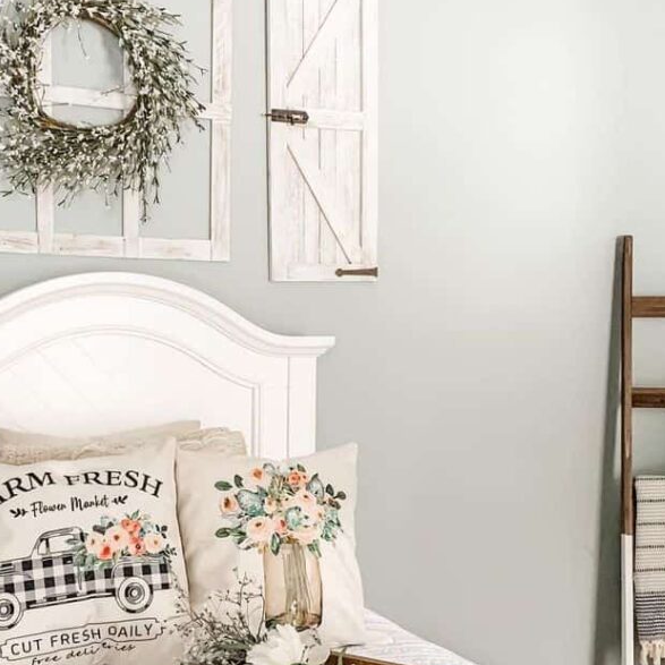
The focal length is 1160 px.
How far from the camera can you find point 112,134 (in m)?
2.76

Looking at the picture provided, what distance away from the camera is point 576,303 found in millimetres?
3585

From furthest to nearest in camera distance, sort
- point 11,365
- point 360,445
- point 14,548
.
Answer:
1. point 360,445
2. point 11,365
3. point 14,548

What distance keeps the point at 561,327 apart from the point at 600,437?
372mm

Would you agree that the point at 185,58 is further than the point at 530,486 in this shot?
No

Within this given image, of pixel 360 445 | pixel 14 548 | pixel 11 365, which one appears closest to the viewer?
pixel 14 548

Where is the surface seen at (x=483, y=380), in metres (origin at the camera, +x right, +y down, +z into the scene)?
(0.44, 0.14, 3.41)

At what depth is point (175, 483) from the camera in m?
2.34

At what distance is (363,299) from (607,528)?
1.13 meters

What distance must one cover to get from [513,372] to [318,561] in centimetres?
151

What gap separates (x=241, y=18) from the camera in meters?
3.04

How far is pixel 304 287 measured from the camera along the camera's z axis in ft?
10.3

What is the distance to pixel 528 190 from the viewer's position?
11.4 ft

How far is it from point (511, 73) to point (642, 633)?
67.1 inches

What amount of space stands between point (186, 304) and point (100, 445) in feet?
1.51

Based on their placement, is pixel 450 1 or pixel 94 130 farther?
pixel 450 1

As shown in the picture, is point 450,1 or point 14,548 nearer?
point 14,548

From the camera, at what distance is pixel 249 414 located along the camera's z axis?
9.68 feet

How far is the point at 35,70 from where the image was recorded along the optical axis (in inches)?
106

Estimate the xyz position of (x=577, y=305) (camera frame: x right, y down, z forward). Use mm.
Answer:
(737, -79, 3586)

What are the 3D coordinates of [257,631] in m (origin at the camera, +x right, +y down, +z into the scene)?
(-0.13, 0.54, 2.04)

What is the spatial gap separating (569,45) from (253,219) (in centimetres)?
117

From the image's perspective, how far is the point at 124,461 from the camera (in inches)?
89.9
